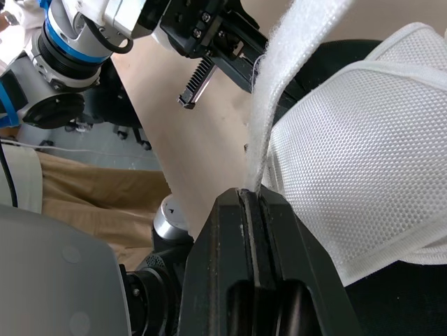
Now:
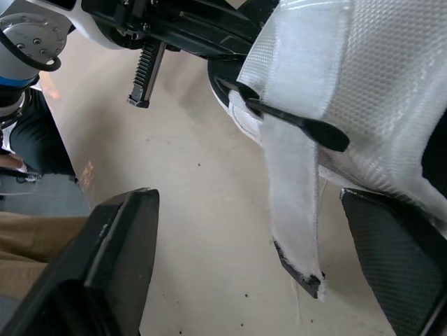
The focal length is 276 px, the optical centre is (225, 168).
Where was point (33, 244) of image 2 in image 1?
[91, 191]
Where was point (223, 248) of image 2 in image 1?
hidden
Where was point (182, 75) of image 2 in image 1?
hidden
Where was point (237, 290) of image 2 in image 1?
hidden
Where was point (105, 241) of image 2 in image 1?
on the gripper
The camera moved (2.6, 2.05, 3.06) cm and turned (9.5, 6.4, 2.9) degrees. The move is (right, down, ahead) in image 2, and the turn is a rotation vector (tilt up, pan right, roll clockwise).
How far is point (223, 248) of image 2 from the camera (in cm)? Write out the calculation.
Match in image 1: hidden, so can't triangulate
Depth by eye ≈ 15.1 cm
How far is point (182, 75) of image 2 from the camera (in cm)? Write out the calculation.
Match in image 1: hidden, so can't triangulate
Depth by eye ≈ 22.2 cm
